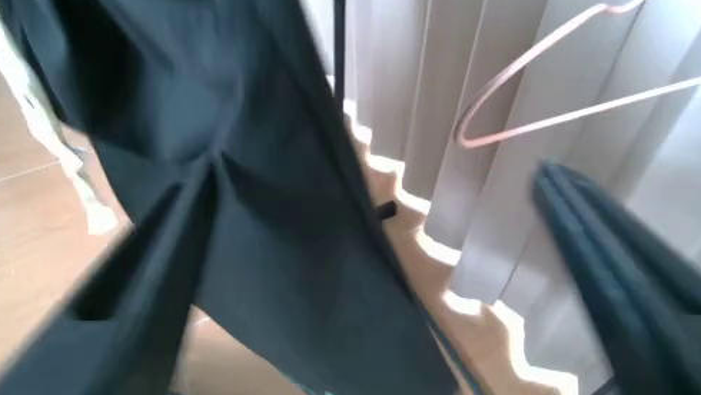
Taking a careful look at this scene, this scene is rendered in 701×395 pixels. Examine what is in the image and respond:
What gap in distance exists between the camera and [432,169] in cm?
138.9

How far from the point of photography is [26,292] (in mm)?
1266

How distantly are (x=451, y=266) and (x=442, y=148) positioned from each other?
0.378m

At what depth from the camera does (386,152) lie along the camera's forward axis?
5.274ft

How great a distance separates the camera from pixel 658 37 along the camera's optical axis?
65.8 centimetres

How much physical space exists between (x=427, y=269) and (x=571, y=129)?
0.694 metres

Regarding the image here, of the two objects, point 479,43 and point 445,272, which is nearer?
point 479,43

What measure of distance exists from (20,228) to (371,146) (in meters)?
1.165

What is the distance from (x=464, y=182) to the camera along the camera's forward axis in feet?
3.973

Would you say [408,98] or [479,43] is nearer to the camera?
[479,43]

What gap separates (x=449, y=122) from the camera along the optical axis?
3.944 feet

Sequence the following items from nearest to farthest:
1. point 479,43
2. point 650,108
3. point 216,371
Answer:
1. point 650,108
2. point 479,43
3. point 216,371

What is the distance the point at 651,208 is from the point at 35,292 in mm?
1494

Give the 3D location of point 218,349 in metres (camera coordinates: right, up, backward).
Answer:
(-0.350, -0.406, -1.206)

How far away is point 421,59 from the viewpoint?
3.919 ft

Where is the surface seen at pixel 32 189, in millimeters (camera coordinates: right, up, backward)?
(-1072, 26, -1512)

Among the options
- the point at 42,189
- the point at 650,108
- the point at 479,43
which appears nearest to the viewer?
the point at 650,108

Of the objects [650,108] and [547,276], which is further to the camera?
[547,276]

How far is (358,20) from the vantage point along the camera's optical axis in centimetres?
139.4

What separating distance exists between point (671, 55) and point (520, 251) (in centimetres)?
56.2

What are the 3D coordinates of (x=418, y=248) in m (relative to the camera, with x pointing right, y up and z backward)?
(0.218, -0.164, -1.463)

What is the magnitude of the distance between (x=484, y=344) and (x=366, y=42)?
0.949m

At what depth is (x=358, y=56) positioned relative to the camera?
1.504 metres
